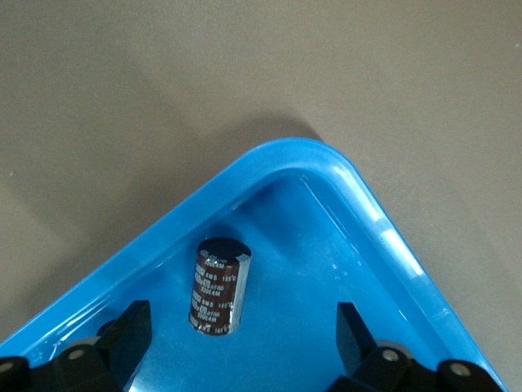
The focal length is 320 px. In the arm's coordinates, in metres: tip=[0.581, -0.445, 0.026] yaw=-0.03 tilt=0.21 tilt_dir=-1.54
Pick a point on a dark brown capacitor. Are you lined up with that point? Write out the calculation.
Dark brown capacitor: at (219, 286)
Going straight down, the gripper lands at: (244, 308)
Offset right in the picture ≈ -0.012 m
Offset up in the picture ≈ 0.019 m
Picture right, in the arm's axes = (cos(yaw), sin(yaw)) = (cos(-0.03), sin(-0.03)) = (1.000, -0.030)
Picture up, in the arm's axes = (-sin(yaw), cos(yaw)) = (0.030, 1.000)
Move = offset right × picture right + offset up × picture up = -0.012 × (1.000, -0.030) + 0.019 × (0.030, 1.000) = (-0.011, 0.019) m
New position = tip + move = (0.581, -0.445) + (-0.011, 0.019) = (0.570, -0.426) m
Distance to move = √((-0.011)² + 0.019²) = 0.022 m
Lined up (within 0.02 m)? 0.022 ≥ 0.02, so no
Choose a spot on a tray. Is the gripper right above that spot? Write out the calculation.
Tray: at (342, 175)
Going straight down, the gripper lands at: (244, 308)
Offset right in the picture ≈ 0.047 m
Offset up in the picture ≈ 0.075 m
Picture right, in the arm's axes = (cos(yaw), sin(yaw)) = (cos(-0.03), sin(-0.03)) = (1.000, -0.030)
Picture up, in the arm's axes = (-sin(yaw), cos(yaw)) = (0.030, 1.000)
Move = offset right × picture right + offset up × picture up = 0.047 × (1.000, -0.030) + 0.075 × (0.030, 1.000) = (0.049, 0.074) m
New position = tip + move = (0.581, -0.445) + (0.049, 0.074) = (0.630, -0.371) m
Distance to move = √(0.049² + 0.074²) = 0.089 m
Lined up (within 0.02 m)? 0.089 ≥ 0.02, so no
